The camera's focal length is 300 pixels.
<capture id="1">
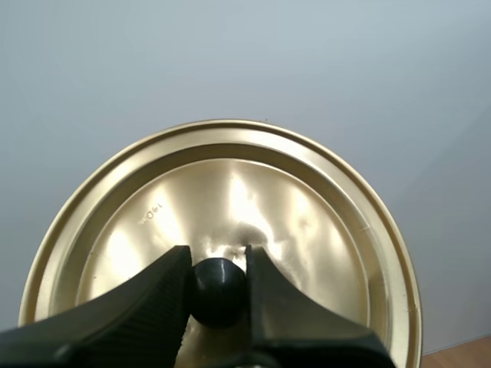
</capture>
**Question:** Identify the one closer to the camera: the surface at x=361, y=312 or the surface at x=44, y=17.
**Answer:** the surface at x=361, y=312

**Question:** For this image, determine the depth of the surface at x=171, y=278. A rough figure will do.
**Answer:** 10 centimetres

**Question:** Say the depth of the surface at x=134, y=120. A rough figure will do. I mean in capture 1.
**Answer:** 39 centimetres

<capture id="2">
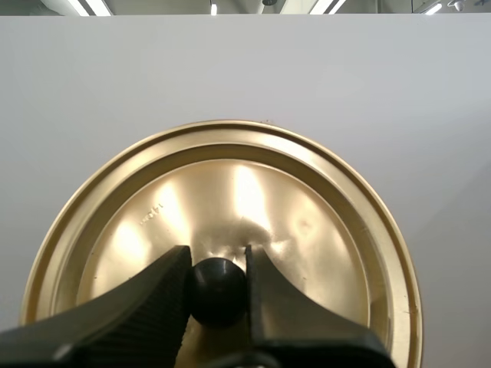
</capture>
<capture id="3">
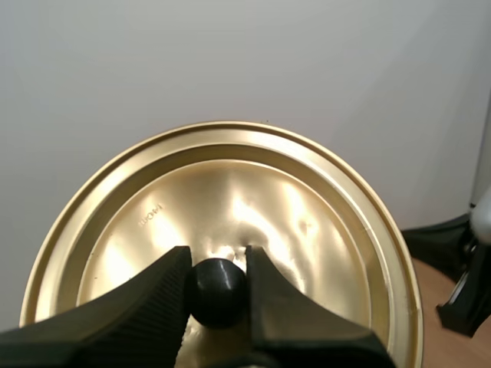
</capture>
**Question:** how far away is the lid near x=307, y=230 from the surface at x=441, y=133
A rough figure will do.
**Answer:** 58 centimetres

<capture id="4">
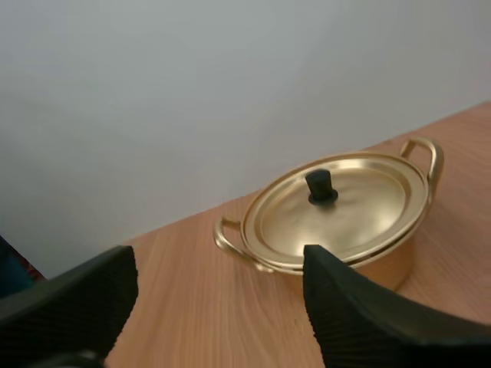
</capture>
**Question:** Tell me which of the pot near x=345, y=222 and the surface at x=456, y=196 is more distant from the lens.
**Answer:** the surface at x=456, y=196

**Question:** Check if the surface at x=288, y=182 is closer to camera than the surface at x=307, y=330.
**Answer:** no

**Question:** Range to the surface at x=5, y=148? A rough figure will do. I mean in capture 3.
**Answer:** 30 centimetres

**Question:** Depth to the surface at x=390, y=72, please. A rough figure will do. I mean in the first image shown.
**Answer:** 44 centimetres

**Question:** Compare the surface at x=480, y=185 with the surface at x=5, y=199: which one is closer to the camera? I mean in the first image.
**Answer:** the surface at x=5, y=199

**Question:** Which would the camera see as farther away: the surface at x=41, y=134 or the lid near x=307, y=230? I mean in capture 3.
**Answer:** the surface at x=41, y=134

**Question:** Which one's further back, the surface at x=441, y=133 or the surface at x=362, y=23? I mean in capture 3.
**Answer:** the surface at x=441, y=133

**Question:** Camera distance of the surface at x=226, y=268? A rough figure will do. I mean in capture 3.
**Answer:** 12 centimetres

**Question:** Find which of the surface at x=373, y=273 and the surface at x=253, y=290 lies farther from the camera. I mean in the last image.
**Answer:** the surface at x=253, y=290

